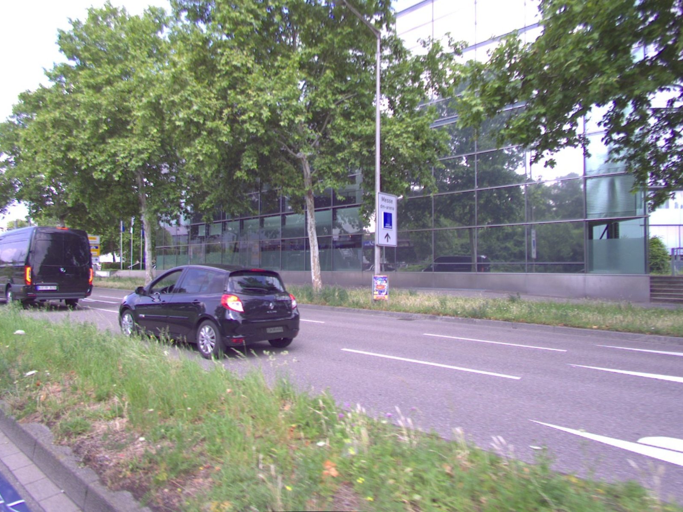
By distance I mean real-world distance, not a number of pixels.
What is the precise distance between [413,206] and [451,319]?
20.8 ft

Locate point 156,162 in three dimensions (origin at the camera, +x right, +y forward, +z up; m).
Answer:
(-8.89, 19.97, 4.37)

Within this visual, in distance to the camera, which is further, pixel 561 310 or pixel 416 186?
pixel 416 186

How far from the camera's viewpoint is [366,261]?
158ft

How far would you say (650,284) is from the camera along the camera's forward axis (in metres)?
18.8

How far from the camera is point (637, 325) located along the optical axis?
10.5m

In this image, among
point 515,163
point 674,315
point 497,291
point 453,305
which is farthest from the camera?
point 515,163

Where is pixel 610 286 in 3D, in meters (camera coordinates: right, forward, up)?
(11.98, 19.68, -1.33)

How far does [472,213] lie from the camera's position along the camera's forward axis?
33.9 meters

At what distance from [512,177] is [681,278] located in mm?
11250

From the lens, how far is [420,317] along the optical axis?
1349cm

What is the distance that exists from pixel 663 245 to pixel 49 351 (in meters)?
21.9

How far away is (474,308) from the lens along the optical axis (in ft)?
47.0

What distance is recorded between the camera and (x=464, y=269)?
23901 millimetres

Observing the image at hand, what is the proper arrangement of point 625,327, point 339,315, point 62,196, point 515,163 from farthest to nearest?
point 62,196 → point 515,163 → point 625,327 → point 339,315

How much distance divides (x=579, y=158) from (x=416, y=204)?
365 inches

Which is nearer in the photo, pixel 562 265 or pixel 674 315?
pixel 674 315

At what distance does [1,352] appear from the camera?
5.73 m

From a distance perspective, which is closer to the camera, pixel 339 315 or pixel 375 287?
pixel 339 315

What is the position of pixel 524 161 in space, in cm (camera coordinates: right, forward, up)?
(1142, 2726, 573)

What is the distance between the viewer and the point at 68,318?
12692 millimetres

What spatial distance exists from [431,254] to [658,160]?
39.7 meters

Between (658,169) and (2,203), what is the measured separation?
45264 mm
